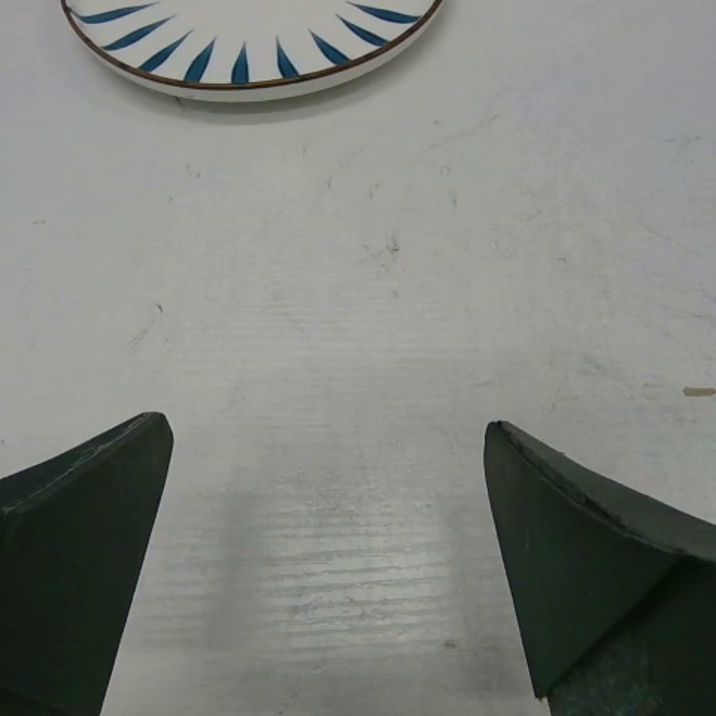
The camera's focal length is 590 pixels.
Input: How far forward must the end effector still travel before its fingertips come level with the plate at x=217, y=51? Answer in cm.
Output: 21.6 centimetres
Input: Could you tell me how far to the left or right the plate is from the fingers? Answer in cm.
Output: left: 6.1 centimetres
